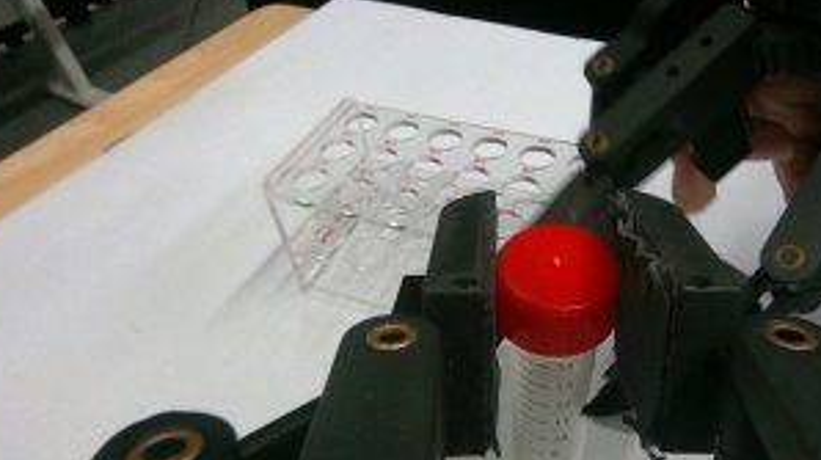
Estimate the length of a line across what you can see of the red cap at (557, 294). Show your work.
Actual size ≈ 2.2 cm
Opposite edges: (557, 224), (557, 356)
Apparent size = 356 - 224 = 132 px
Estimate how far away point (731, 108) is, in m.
0.163
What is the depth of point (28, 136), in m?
1.519
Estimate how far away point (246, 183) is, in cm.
39.1
